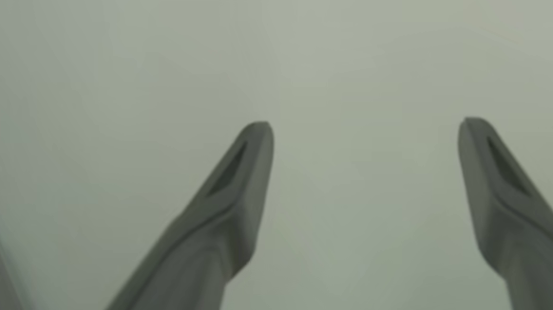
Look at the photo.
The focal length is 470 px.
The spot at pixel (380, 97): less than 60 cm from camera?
yes
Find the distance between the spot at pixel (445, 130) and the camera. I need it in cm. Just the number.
36.4
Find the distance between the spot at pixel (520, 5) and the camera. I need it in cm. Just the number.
30.7
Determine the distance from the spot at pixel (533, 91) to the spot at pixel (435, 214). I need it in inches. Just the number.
5.2
